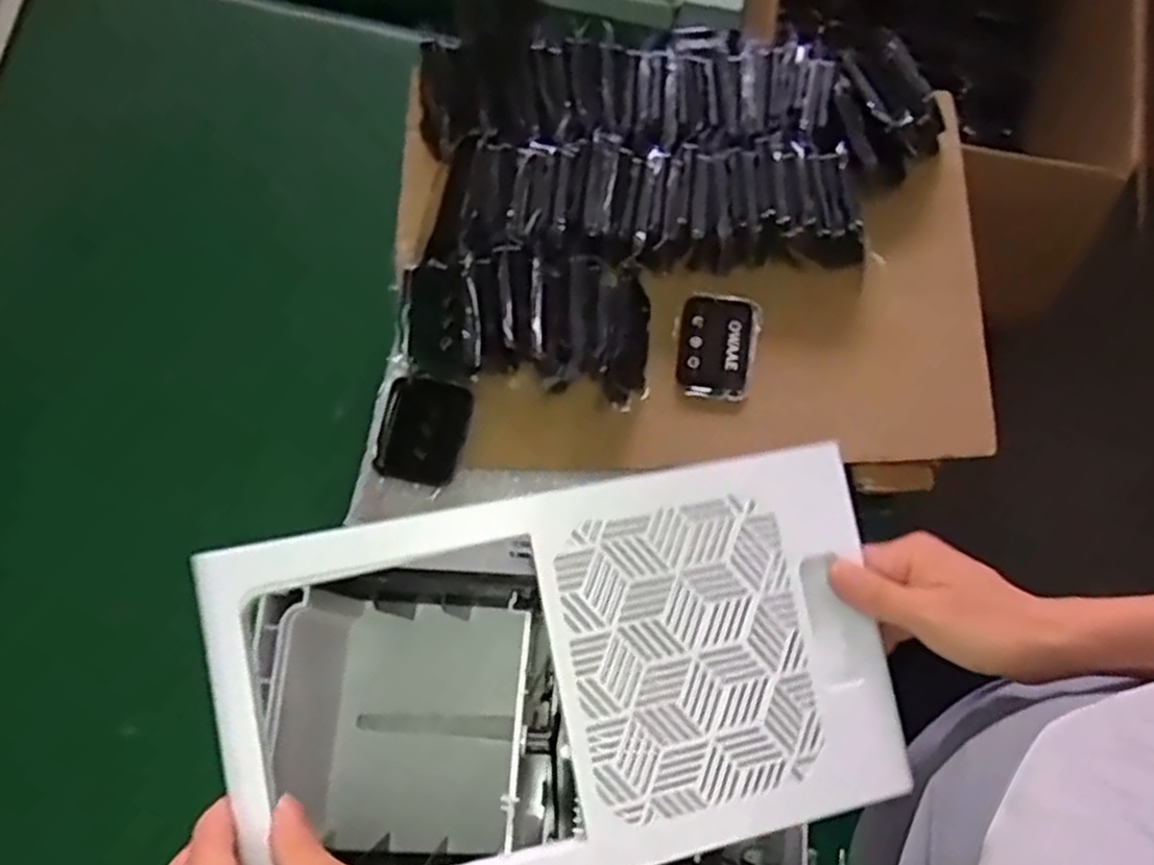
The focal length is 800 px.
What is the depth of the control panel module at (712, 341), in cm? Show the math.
Edges: (718, 294), (718, 401)
Real span ≈ 9.1 cm
Span in the image = 401 − 294 = 107 px
Distance = focal length × real span ÷ span in the image = 800 × 9.1 ÷ 107 = 68.0 cm
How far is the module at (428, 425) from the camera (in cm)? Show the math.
Edges: (435, 379), (411, 483)
Real span ≈ 8.5 cm
Span in the image = √((435 − 411)² + (483 − 379)²) = 107 px
Distance = focal length × real span ÷ span in the image = 800 × 8.5 ÷ 107 = 63.6 cm
